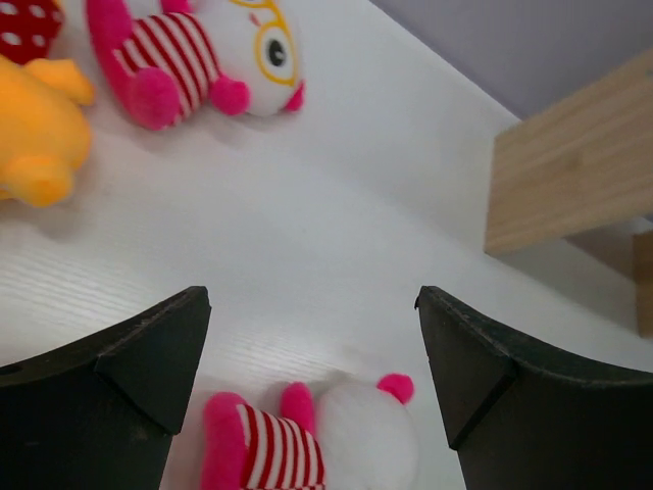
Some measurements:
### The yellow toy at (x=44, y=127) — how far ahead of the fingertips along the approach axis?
13.7 centimetres

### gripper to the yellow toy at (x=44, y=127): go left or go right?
left

